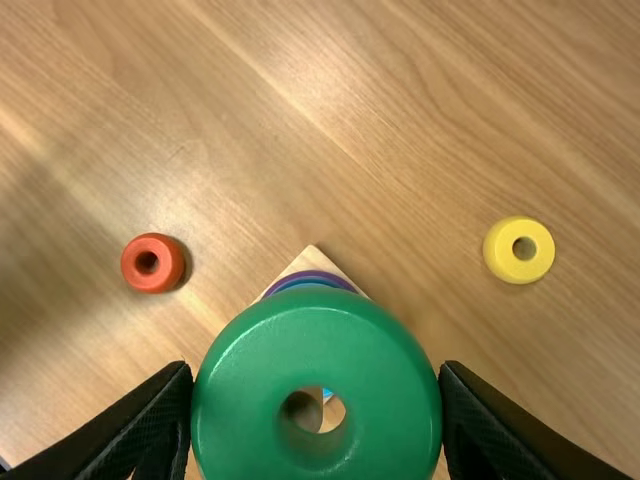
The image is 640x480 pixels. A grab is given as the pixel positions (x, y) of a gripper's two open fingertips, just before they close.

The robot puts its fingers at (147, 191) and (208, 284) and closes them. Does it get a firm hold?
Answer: No

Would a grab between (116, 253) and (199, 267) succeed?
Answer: Yes

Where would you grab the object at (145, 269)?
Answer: [[156, 305], [157, 219]]

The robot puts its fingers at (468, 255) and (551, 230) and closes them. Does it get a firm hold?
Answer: Yes

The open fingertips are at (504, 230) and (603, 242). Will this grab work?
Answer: No

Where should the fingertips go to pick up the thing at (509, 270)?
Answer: [[508, 203], [516, 296]]

